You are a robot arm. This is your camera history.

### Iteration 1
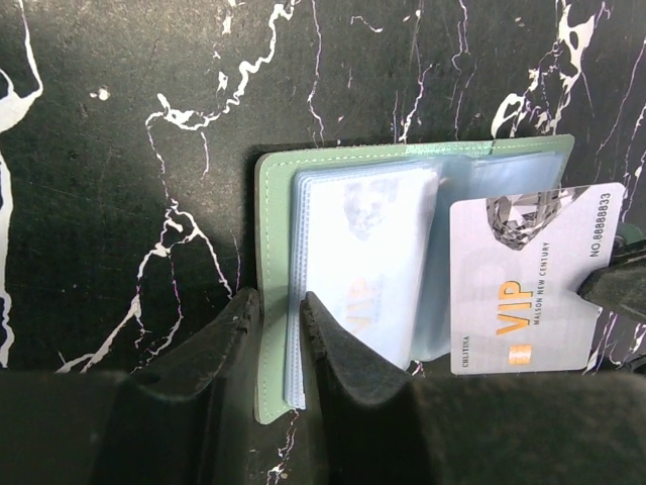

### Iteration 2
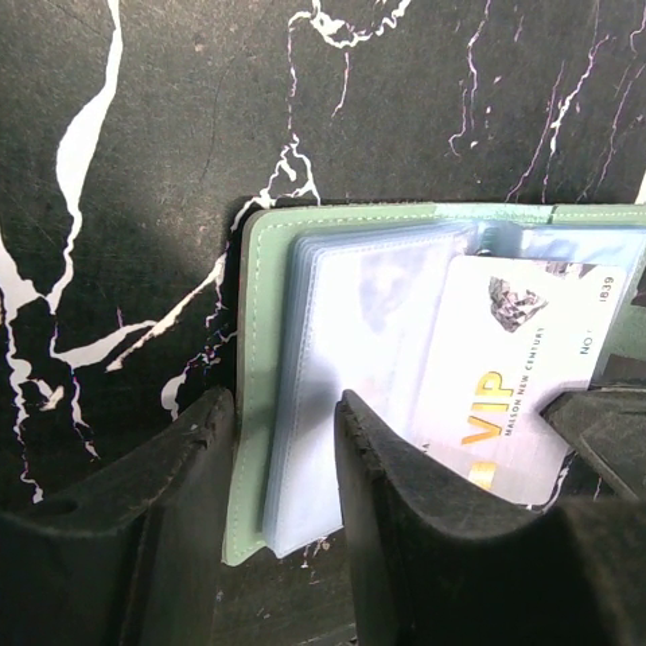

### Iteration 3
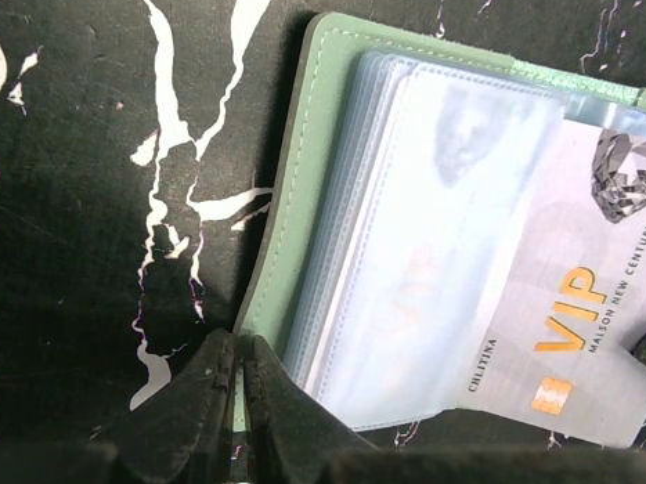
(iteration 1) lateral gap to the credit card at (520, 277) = right by 90 millimetres
